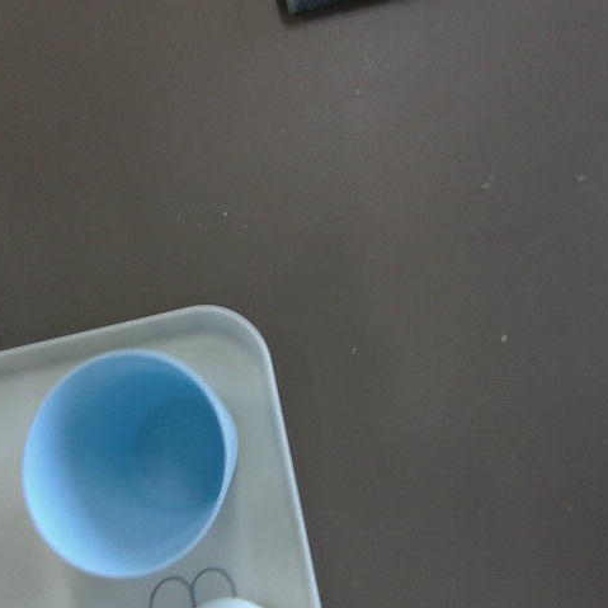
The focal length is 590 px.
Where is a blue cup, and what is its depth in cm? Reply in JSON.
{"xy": [131, 444], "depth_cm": 28.2}
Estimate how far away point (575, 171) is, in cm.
29.4
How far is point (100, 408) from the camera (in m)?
0.248
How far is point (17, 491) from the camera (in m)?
0.291
